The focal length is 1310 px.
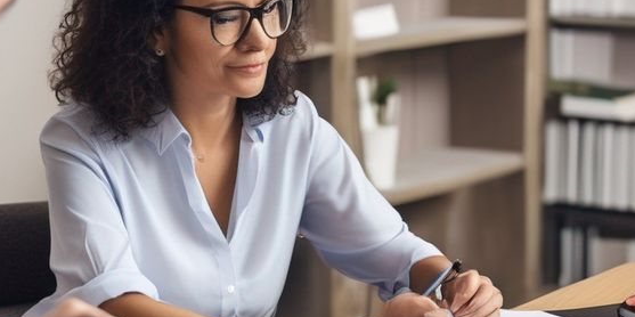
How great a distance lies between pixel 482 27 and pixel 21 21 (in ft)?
5.11

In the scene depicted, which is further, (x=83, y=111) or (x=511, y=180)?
(x=511, y=180)

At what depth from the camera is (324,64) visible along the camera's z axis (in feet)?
11.2

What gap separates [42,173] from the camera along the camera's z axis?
3.00 meters

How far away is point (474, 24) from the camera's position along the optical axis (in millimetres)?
4038

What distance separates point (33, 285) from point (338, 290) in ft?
5.43

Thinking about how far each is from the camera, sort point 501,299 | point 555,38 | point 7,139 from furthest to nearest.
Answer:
point 555,38, point 7,139, point 501,299

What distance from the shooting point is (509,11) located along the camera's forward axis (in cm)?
411

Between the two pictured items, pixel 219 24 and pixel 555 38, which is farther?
pixel 555 38

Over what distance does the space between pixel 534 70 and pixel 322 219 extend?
2110 millimetres

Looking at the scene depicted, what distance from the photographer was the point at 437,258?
2.05m

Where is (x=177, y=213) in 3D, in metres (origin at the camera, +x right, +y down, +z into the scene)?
(-0.21, 0.08, 1.96)

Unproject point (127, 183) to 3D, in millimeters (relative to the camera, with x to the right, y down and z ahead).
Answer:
(-277, 36, 1909)

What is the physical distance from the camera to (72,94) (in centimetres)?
201

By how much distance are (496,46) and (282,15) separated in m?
2.21

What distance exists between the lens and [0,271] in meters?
1.86

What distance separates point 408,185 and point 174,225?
1830mm

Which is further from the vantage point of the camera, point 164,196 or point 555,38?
point 555,38

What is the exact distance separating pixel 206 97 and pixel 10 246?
0.37 m

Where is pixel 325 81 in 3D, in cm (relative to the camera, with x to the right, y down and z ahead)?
(2, -20, 343)

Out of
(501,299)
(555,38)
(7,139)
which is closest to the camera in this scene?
(501,299)

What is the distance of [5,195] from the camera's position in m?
2.96

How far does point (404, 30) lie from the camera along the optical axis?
154 inches
